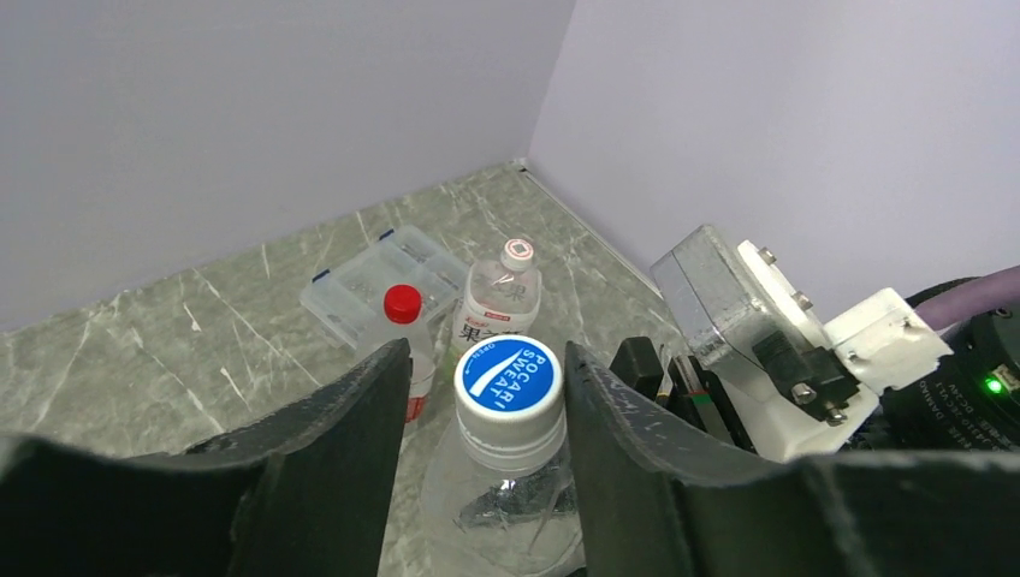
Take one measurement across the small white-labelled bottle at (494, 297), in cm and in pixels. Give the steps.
Real size: about 7.9 cm
Opposite edges: (465, 287), (537, 312)
Apparent size = sqrt((537 - 465)^2 + (312 - 287)^2) = 76 px
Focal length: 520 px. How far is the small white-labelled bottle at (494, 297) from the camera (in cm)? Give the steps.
Distance from the camera = focal length * real size / apparent size = 520 * 7.9 / 76 = 54.1 cm
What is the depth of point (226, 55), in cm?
52.6
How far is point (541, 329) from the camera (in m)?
0.752
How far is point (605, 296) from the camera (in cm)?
82.9
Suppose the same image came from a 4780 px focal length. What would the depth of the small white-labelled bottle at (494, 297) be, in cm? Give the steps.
Distance from the camera = focal length * real size / apparent size = 4780 * 7.9 / 76 = 496.9 cm
